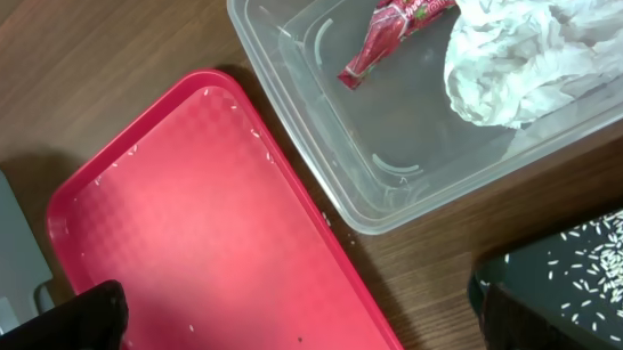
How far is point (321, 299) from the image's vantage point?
13.42 inches

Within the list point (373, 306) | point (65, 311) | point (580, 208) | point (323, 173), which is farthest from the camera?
point (373, 306)

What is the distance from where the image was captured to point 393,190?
0.312m

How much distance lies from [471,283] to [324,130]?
0.560 feet

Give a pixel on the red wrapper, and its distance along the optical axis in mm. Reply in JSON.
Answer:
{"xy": [399, 11], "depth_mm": 280}

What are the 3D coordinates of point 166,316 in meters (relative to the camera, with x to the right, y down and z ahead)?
(-0.156, 0.152, 0.397)

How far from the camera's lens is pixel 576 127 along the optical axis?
19.0cm

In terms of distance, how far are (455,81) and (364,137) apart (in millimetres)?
83

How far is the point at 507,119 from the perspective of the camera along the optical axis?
26.5cm

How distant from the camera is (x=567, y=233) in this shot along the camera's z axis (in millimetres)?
279

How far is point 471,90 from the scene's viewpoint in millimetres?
269

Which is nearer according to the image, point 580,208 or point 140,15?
point 580,208

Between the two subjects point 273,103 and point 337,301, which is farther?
point 337,301

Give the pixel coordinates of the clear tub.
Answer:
(399,177)

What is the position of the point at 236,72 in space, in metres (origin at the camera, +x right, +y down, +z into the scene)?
(-0.071, -0.098, 0.348)

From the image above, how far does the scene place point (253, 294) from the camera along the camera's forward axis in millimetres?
362

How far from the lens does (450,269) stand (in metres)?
0.307

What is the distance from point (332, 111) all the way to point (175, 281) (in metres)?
0.243

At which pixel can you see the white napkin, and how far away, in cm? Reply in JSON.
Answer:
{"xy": [535, 29], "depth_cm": 25.3}

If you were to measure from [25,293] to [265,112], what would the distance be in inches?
13.74
